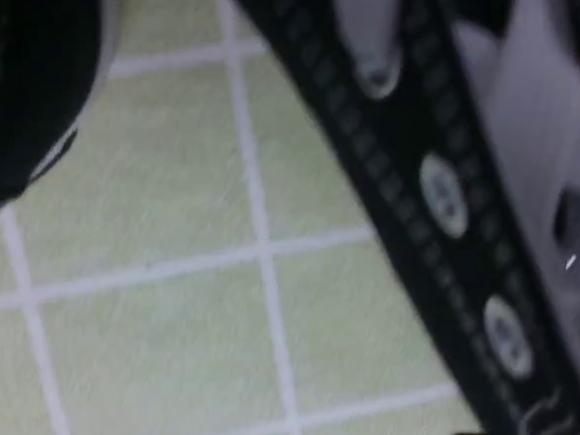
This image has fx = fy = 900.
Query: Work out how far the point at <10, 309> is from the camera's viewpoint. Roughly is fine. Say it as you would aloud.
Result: Eighteen centimetres
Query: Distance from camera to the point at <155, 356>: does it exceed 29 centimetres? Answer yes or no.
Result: No
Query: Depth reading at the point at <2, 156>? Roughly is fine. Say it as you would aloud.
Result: Eleven centimetres
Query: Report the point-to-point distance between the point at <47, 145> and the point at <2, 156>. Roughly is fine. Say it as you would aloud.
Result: Two centimetres
